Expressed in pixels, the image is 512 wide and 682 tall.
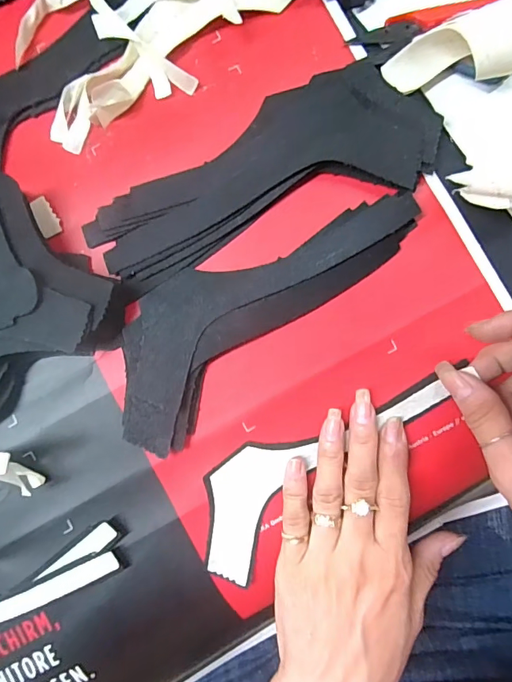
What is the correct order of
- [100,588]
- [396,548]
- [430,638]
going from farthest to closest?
[430,638]
[100,588]
[396,548]

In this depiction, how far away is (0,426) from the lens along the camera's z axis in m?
0.261

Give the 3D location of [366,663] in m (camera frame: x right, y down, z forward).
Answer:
(0.056, 0.162, 0.218)

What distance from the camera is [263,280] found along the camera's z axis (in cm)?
24.8

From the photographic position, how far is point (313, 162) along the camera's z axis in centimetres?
24.4

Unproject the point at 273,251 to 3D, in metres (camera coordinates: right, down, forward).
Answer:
(0.010, -0.053, 0.254)

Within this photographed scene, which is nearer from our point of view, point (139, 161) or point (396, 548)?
point (396, 548)

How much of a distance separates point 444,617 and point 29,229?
1.398 ft

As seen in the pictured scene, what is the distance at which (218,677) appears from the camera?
0.361 metres

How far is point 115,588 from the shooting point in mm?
256

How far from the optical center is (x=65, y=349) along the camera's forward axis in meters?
0.235

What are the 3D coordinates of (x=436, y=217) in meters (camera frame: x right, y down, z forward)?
(0.106, -0.072, 0.252)

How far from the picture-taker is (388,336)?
0.834 ft

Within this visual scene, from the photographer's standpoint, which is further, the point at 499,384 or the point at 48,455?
the point at 48,455

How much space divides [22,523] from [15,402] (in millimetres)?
72

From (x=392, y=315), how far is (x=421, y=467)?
9.0 centimetres

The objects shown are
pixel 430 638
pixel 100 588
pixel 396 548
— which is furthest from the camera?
pixel 430 638

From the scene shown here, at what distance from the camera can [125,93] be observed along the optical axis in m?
0.248

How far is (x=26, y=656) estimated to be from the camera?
25.8 centimetres

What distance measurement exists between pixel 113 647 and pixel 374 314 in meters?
0.256

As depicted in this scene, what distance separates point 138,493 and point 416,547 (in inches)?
6.62

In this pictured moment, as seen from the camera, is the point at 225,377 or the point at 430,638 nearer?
the point at 225,377

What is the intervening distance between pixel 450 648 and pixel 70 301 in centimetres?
39.0
